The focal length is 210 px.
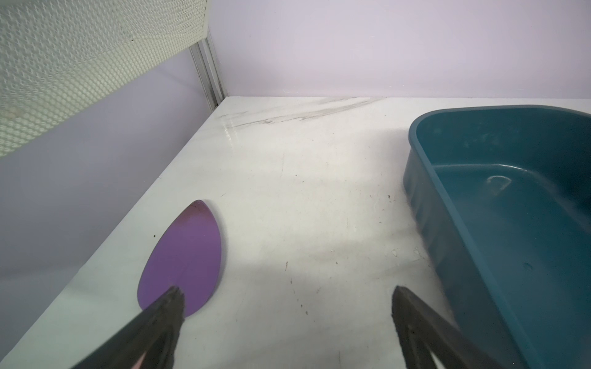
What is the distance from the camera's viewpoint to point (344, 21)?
13.25 inches

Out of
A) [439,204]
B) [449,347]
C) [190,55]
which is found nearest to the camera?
[449,347]

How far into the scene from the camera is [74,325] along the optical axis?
170mm

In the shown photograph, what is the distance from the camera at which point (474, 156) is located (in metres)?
0.23

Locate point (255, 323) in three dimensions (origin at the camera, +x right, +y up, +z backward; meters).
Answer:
(-0.027, -0.101, -0.158)

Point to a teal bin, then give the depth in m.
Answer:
[511, 224], 0.184 m

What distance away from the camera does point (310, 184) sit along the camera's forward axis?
246 millimetres

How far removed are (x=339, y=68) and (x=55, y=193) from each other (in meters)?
0.43

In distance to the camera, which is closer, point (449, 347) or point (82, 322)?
point (449, 347)

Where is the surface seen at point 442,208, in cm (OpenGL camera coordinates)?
(9.9, -1.6, -13.5)

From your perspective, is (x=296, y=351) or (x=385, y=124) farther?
(x=385, y=124)

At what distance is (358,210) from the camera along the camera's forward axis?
214 mm

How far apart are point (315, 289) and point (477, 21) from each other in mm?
413

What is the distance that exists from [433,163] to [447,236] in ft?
0.41

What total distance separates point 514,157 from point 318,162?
20.5 centimetres

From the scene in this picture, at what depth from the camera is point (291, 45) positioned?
1.242ft

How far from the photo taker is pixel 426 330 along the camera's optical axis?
0.238 ft

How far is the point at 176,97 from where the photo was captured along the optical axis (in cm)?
36.1
